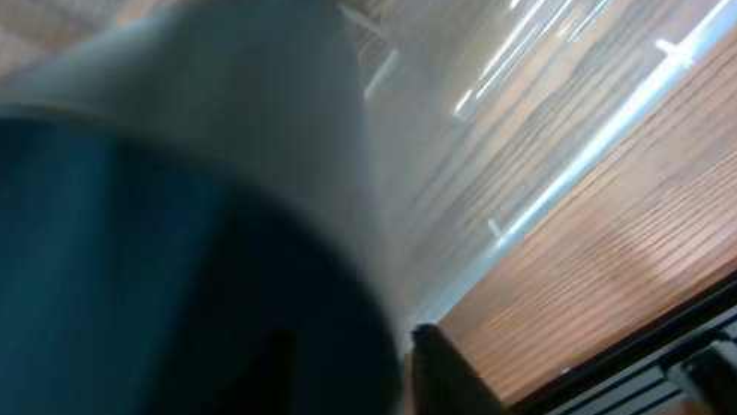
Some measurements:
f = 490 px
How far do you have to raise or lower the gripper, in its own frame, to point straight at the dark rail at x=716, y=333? 6.1in down
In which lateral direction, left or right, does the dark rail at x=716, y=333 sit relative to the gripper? Right
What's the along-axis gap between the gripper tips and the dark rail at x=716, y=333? 6.2in
